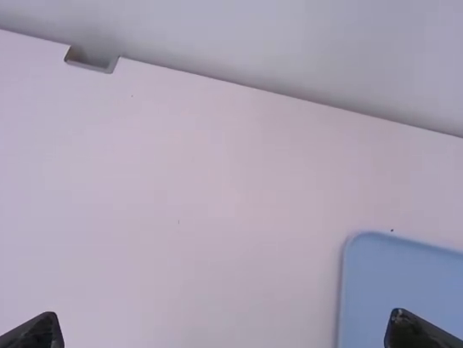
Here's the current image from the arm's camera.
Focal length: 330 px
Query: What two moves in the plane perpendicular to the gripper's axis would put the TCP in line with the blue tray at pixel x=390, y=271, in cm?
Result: Shift 18.4 centimeters to the right and 15.2 centimeters down.
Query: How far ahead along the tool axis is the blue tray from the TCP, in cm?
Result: Still 23.0 centimeters.
